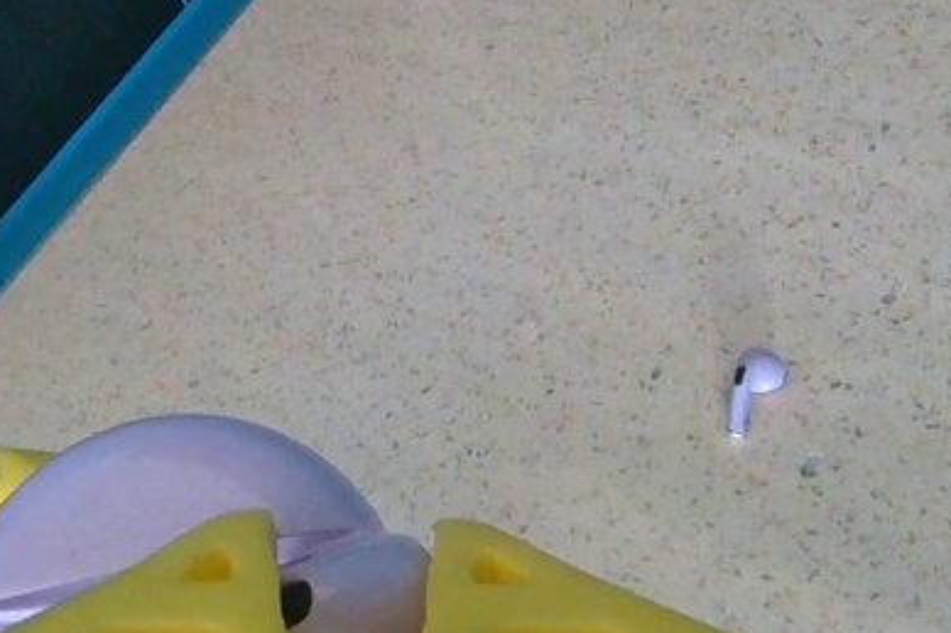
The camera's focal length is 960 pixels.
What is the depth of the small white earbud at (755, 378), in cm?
34.1
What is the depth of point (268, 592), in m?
0.08
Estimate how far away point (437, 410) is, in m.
0.40
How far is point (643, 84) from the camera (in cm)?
46.6
